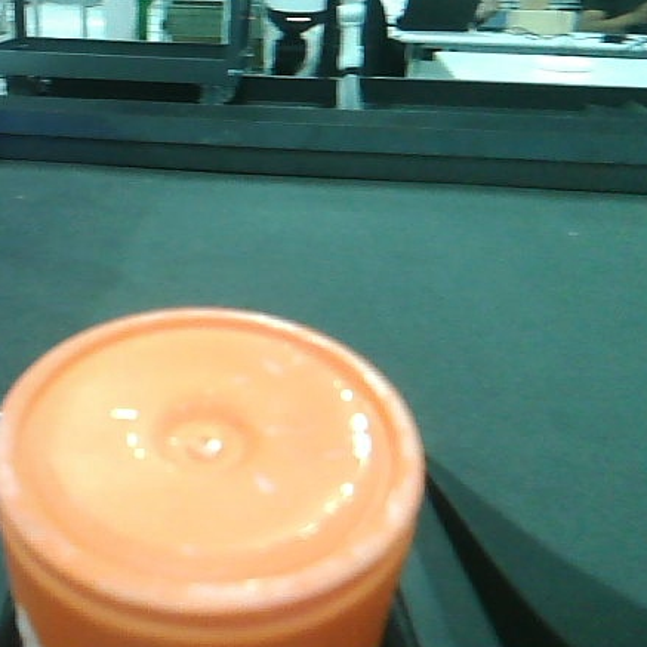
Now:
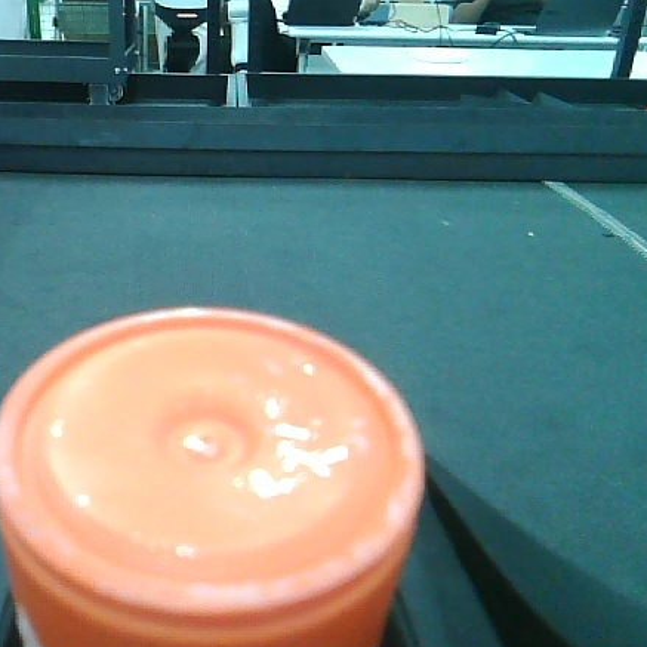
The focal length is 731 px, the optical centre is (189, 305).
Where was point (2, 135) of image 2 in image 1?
[126, 131]
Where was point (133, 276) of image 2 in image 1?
[253, 270]
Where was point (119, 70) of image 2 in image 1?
[232, 71]
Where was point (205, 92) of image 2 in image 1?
[314, 95]
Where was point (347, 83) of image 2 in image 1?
[462, 89]
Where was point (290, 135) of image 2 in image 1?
[411, 139]
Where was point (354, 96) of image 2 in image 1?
[471, 103]
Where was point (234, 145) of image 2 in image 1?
[352, 148]
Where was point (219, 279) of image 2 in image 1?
[338, 277]
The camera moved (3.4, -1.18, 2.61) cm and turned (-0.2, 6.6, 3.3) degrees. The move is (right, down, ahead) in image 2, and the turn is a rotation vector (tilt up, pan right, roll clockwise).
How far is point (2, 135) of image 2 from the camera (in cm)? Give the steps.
In image 1: (126, 131)
Lens distortion: small
Without the rotation = (126, 131) rotated by (0.2, -6.6, -3.3) degrees = (30, 132)
Shift in x = 30 - 2 = 28 px
Pixels from centre = 30 - 189 = -159 px
Depth = (focal length × move right - pixels from centre × move ahead) / shift = (731 × 3.4 - (-159) × 2.61) / 28 = (2485.4 - (-414.99)) / 28 = 2900.39 / 28 = 103.6 cm
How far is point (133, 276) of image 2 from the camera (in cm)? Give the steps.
In image 1: (253, 270)
Lens distortion: small
Without the rotation = (253, 270) rotated by (0.2, -6.6, -3.3) degrees = (166, 266)
Shift in x = 166 - 133 = 33 px
Pixels from centre = 166 - 189 = -23 px
Depth = (focal length × move right - pixels from centre × move ahead) / shift = (731 × 3.4 - (-23) × 2.61) / 33 = (2485.4 - (-60.03)) / 33 = 2545.43 / 33 = 77.1 cm
